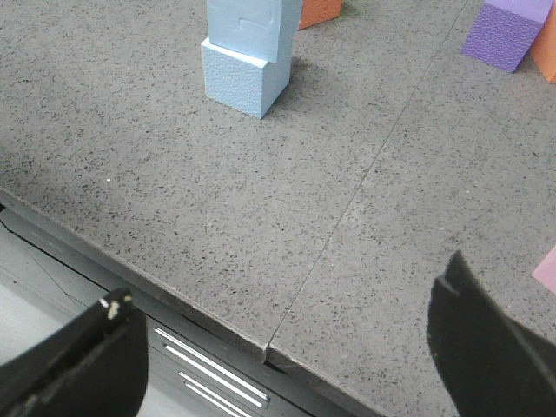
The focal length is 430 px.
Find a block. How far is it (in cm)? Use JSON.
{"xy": [246, 82], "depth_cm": 37.0}
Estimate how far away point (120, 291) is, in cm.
10.8
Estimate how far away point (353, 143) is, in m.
0.388
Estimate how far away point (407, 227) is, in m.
0.341
